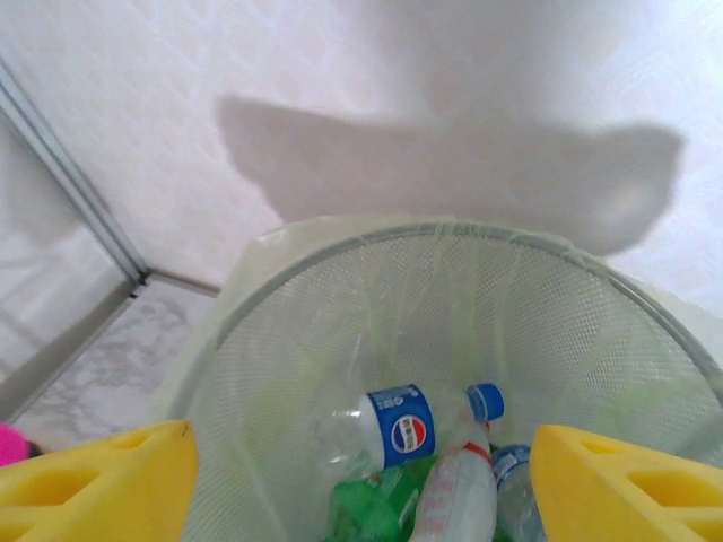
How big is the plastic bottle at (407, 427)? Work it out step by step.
Actual span ≈ 15.2 cm
Endpoints: (316, 439), (499, 416)
Span in the image = √((499 − 316)² + (439 − 416)²) = 184 px
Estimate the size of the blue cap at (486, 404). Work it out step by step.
Actual span ≈ 3.0 cm
Endpoints: (481, 384), (491, 420)
Span in the image = √((491 − 481)² + (420 − 384)²) = 37 px
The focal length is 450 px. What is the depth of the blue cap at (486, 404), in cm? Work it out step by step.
Depth = focal length × actual span ÷ span in the image = 450 × 3.0 ÷ 37 = 36.5 cm
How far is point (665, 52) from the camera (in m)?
0.241
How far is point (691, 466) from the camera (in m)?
0.070
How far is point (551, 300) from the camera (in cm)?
28.9
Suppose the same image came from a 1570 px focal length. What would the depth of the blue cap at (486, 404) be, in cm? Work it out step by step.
Depth = focal length × actual span ÷ span in the image = 1570 × 3.0 ÷ 37 = 127.3 cm
